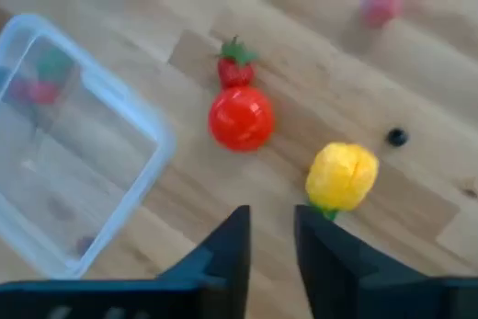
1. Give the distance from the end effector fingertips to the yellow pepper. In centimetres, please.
12.9 cm
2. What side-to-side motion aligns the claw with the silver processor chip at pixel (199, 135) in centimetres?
not in view
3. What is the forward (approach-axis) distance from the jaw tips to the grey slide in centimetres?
no grey slide visible
